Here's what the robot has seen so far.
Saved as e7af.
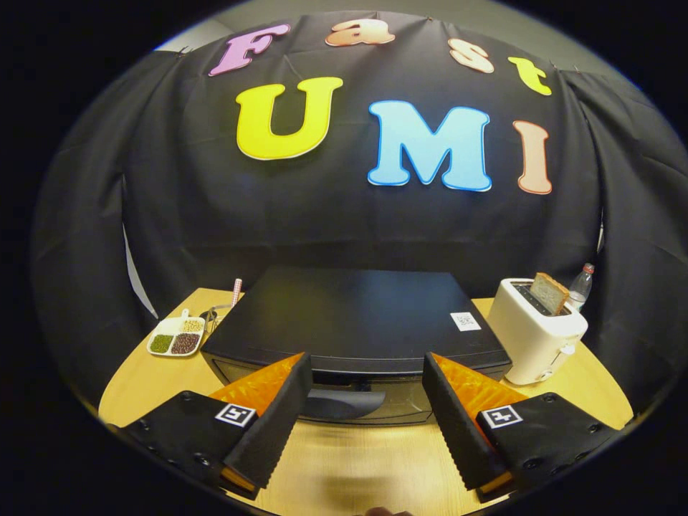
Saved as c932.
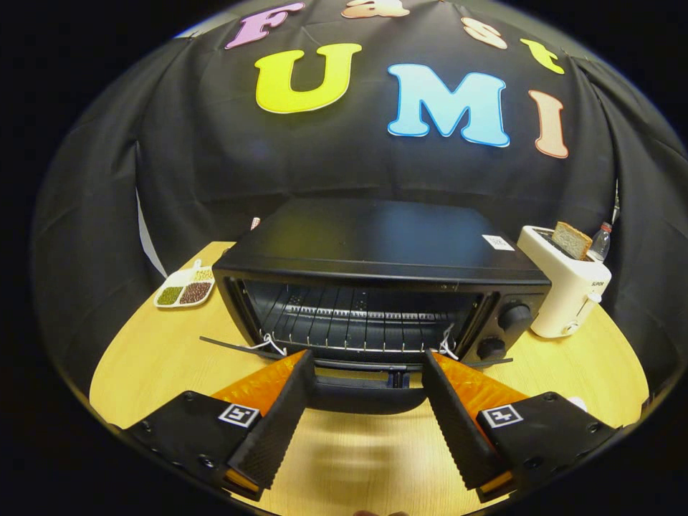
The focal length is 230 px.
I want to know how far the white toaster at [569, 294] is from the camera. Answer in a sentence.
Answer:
From where the picture was taken, the white toaster at [569, 294] is about 237 mm away.
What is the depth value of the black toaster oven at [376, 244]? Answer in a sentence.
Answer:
From where the picture was taken, the black toaster oven at [376, 244] is about 236 mm away.
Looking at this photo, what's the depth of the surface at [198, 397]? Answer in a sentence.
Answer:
The estimated depth of the surface at [198, 397] from the camera is 69 mm.
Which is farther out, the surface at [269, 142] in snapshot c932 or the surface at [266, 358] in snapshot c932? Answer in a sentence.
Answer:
Between the surface at [269, 142] in snapshot c932 and the surface at [266, 358] in snapshot c932, the object deeper in the scene is the surface at [269, 142] in snapshot c932.
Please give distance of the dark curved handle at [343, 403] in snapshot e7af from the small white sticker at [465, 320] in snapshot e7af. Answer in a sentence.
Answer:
The direct distance between the dark curved handle at [343, 403] in snapshot e7af and the small white sticker at [465, 320] in snapshot e7af works out to 182 mm.
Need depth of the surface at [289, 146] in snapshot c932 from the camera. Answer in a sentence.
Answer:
The estimated depth of the surface at [289, 146] in snapshot c932 from the camera is 595 mm.
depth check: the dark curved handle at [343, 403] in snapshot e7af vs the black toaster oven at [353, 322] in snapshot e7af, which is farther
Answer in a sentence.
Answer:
Looking at the dark curved handle at [343, 403] in snapshot e7af and the black toaster oven at [353, 322] in snapshot e7af, the one further back is the black toaster oven.
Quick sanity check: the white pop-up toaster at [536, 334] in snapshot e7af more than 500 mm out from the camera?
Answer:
no
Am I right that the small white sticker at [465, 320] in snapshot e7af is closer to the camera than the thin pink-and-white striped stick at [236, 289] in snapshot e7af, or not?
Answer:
yes
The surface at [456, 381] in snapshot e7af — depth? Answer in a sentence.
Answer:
The distance between the lens and the surface at [456, 381] in snapshot e7af is 94 mm.
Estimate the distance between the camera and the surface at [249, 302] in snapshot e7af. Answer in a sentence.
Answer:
Relative to the camera, the surface at [249, 302] in snapshot e7af sits at a depth of 303 mm.
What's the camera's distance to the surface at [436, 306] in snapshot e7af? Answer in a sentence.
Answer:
The z-distance from the camera to the surface at [436, 306] in snapshot e7af is 285 mm.
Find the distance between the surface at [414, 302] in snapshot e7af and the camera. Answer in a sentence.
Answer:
The depth of the surface at [414, 302] in snapshot e7af is 298 mm.
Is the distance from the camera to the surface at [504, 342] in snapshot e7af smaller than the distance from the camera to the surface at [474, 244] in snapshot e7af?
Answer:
yes
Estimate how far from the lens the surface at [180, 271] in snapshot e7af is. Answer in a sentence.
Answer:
Looking through the camera, the surface at [180, 271] in snapshot e7af is about 686 mm away.
